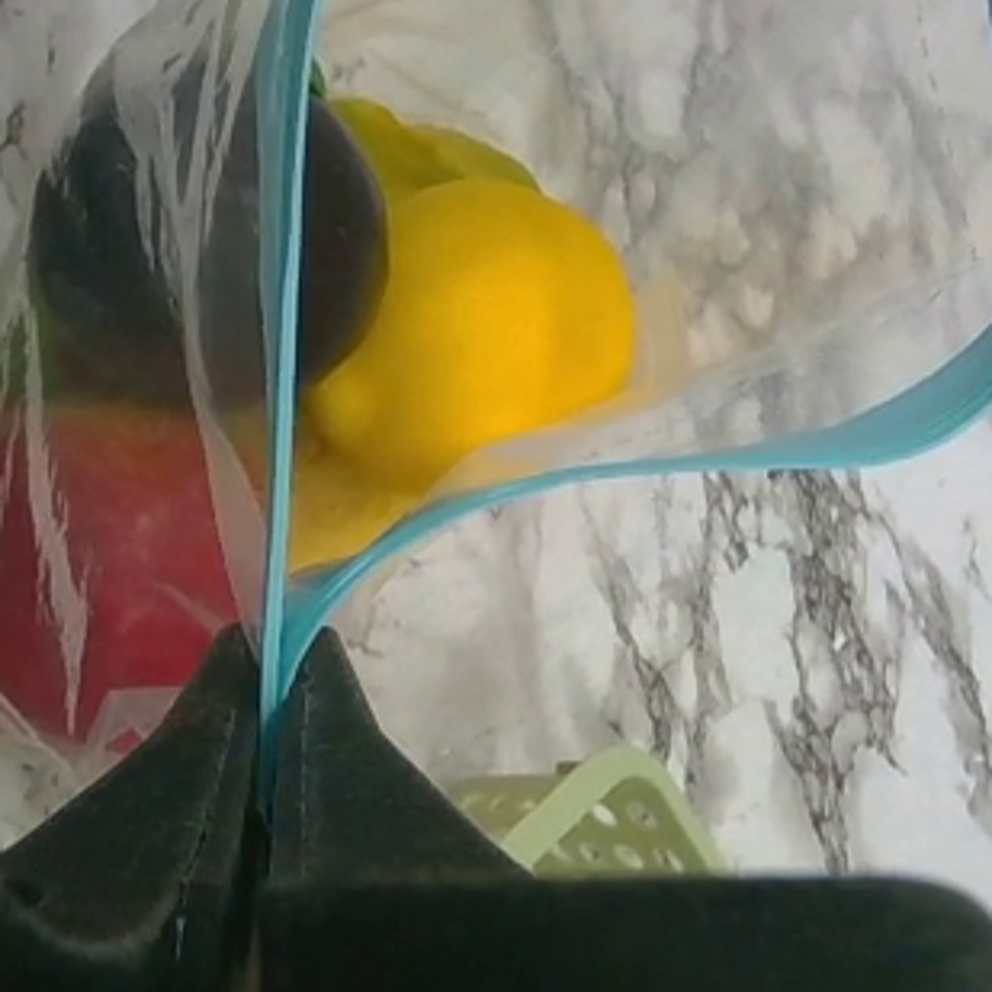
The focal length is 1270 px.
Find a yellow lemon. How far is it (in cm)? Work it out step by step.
Pixel: (502, 332)
Opposite edges: (397, 203), (510, 433)
Apparent span = sqrt((510 - 397)^2 + (433 - 203)^2) = 256 px
True span ≈ 5.3 cm
Distance = focal length * true span / apparent span = 1270 * 5.3 / 256 = 26.3 cm
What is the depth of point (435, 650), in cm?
40.0
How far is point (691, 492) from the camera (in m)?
0.46
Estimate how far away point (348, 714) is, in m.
0.11
